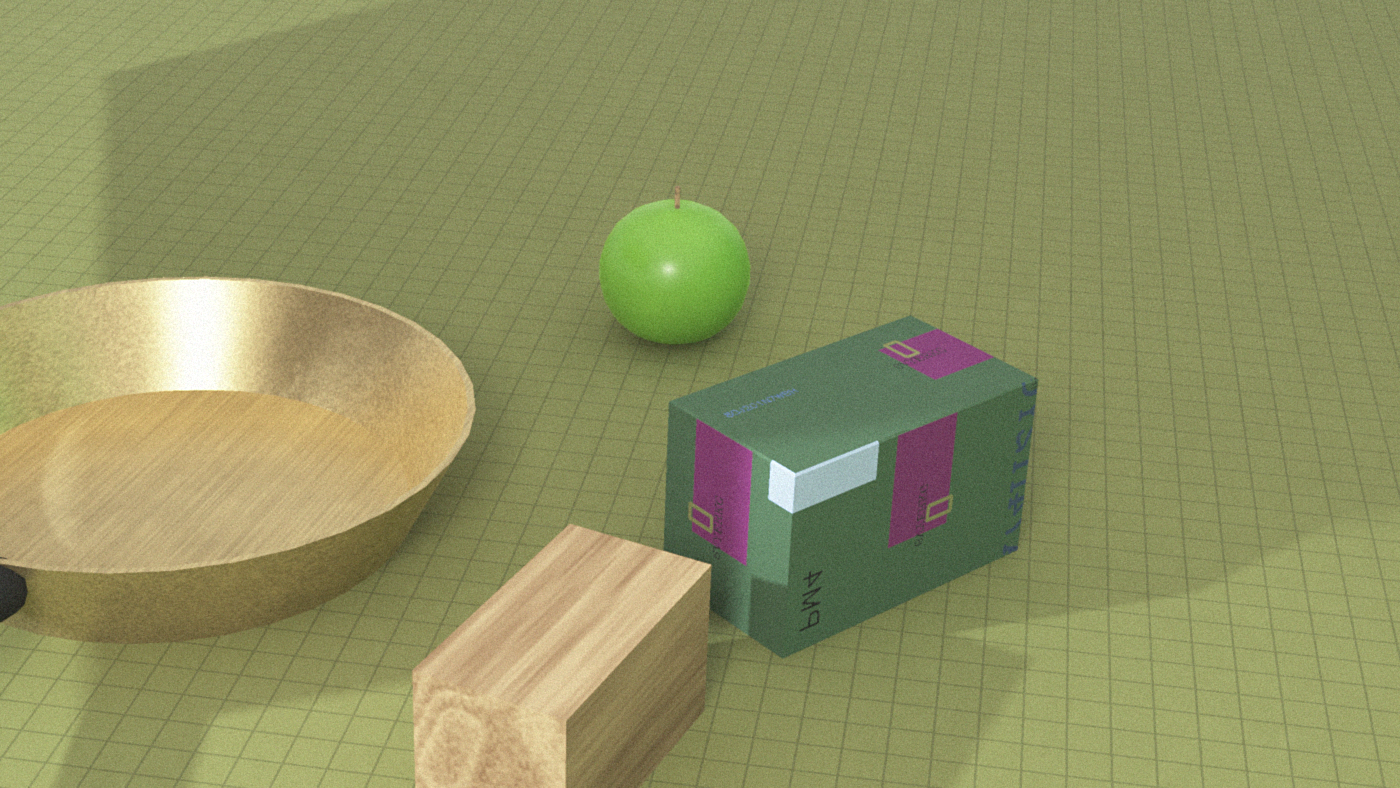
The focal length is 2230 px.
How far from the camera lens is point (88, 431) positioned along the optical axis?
3.037ft

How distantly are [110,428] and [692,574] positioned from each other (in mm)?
310

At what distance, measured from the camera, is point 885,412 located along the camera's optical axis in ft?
2.663

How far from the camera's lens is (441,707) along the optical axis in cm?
68.8

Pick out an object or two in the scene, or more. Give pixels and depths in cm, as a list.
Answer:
- box (848,479): 78.9 cm

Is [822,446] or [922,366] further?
[922,366]

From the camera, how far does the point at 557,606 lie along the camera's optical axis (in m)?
0.722

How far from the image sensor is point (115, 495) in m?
0.881

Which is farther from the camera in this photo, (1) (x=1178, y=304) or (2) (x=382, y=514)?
(1) (x=1178, y=304)

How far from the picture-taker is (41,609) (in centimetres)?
78.2

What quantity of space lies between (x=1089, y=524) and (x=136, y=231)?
50.9 cm

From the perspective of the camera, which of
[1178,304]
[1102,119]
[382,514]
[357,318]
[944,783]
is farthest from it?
[1102,119]

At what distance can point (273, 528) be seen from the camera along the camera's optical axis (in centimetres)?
86.3

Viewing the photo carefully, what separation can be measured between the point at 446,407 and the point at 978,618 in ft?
0.749

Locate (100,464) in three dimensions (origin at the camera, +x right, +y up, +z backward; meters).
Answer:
(-0.242, -0.029, -0.902)

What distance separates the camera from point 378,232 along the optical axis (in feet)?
3.699

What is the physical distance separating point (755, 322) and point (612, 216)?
0.460ft

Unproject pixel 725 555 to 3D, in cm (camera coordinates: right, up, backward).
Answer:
(0.9, -5.9, -81.3)
